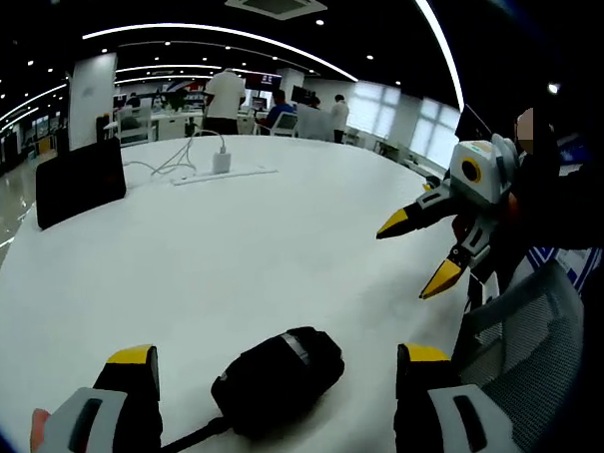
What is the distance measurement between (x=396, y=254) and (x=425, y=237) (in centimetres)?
14.8

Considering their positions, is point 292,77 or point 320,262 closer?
point 320,262

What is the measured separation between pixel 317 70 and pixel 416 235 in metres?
6.555

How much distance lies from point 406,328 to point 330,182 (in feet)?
1.400

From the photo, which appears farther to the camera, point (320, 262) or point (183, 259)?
point (320, 262)

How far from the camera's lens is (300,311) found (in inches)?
8.22

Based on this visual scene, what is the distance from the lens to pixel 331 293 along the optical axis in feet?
0.781

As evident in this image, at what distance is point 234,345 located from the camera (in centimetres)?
16.0

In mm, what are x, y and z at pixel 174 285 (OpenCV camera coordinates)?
(-139, 63, 194)

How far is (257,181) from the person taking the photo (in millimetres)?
464

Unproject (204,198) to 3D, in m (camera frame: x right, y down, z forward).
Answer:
(-0.178, -0.054, 0.357)

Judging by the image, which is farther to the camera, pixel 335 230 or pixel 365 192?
pixel 365 192

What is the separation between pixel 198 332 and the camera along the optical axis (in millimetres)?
160

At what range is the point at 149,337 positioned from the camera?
5.40 inches

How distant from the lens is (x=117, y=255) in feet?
0.651

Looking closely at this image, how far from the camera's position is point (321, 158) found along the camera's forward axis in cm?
79.0

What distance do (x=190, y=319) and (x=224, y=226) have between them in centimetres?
16.0

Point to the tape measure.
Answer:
[280,376]
